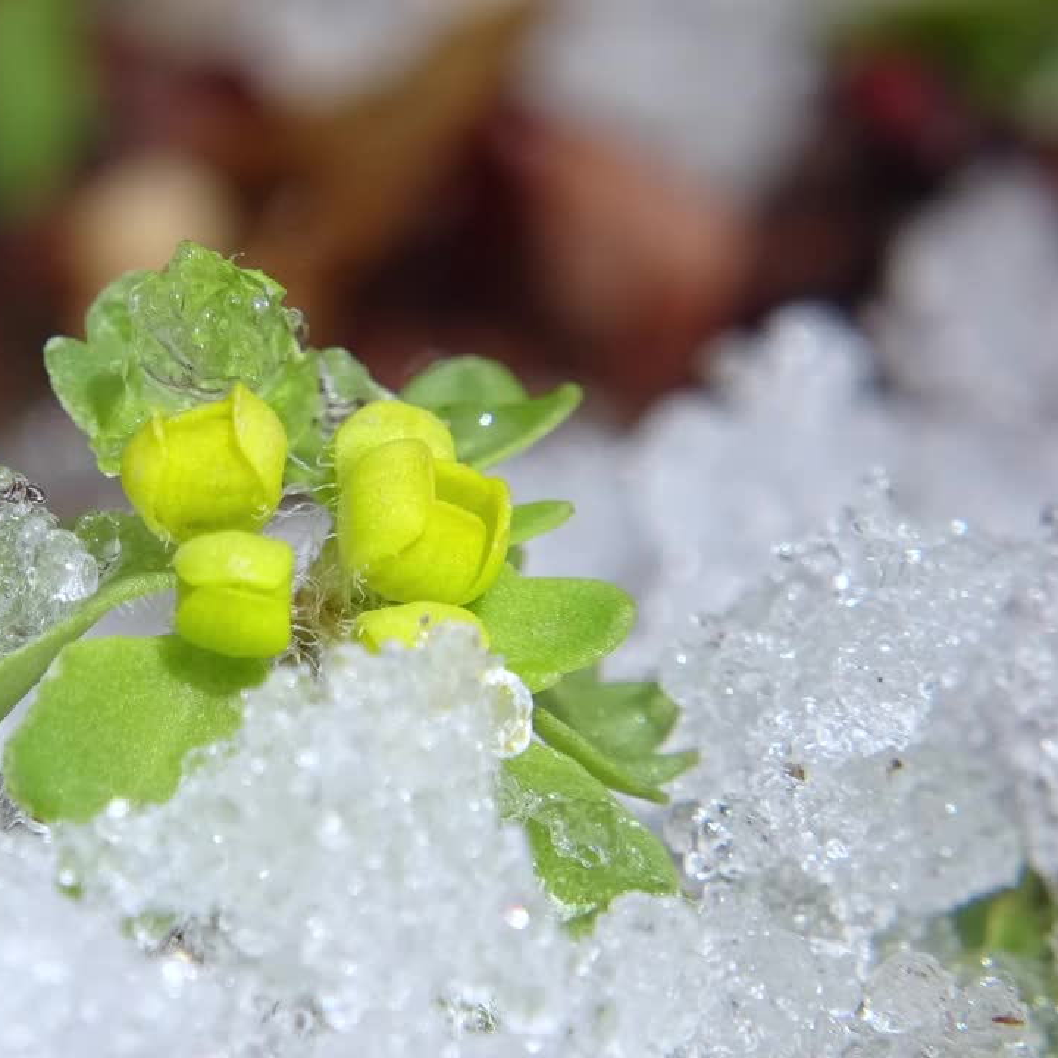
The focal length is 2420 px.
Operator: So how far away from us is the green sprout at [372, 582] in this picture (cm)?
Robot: around 4.7 centimeters
